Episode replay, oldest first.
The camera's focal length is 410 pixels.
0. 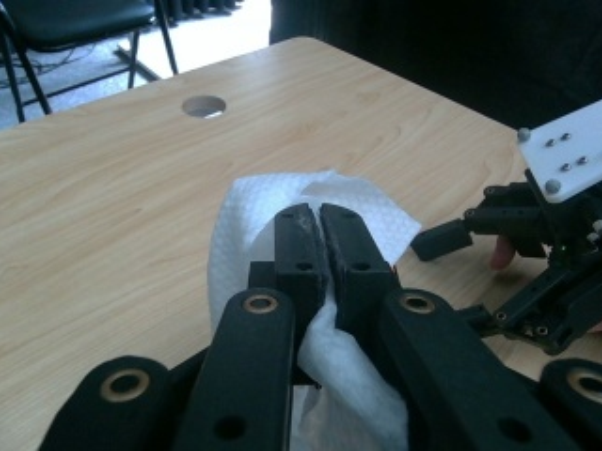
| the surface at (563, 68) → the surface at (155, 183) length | 112.1cm |
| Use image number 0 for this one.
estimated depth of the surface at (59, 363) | 23.3cm |
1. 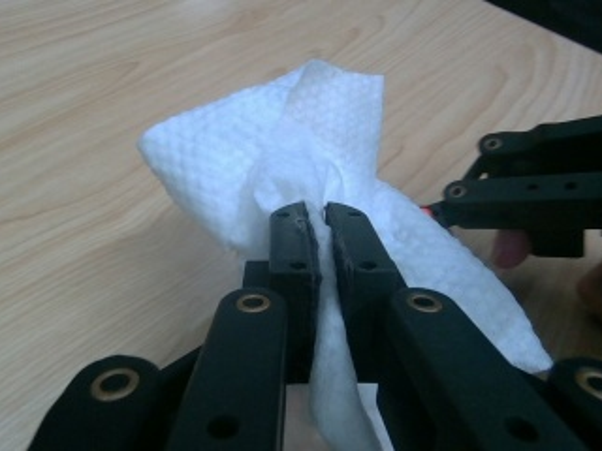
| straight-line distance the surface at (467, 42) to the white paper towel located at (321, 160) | 27.0cm |
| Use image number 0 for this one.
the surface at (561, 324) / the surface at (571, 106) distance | 109.6cm |
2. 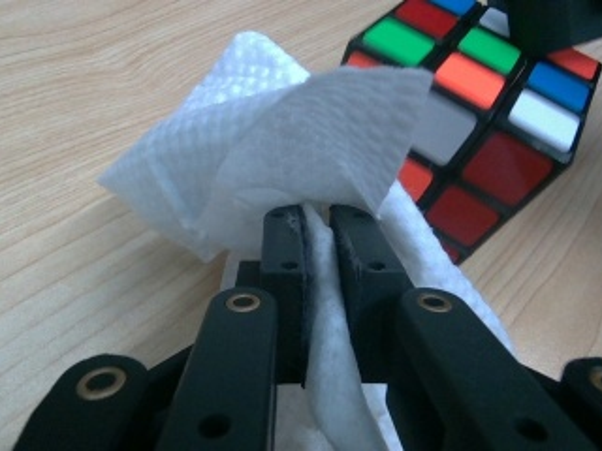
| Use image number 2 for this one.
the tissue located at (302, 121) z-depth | 8.0cm |
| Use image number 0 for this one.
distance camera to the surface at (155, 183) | 35.5cm |
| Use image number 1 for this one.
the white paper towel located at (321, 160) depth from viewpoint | 11.5cm |
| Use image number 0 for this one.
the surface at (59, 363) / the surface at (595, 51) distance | 123.7cm |
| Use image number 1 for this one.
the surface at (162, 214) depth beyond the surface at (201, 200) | 7.6cm |
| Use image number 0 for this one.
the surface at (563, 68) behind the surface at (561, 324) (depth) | 85.1cm |
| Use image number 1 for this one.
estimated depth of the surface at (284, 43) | 28.2cm |
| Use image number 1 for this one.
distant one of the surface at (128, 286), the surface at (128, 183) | the surface at (128, 183) |
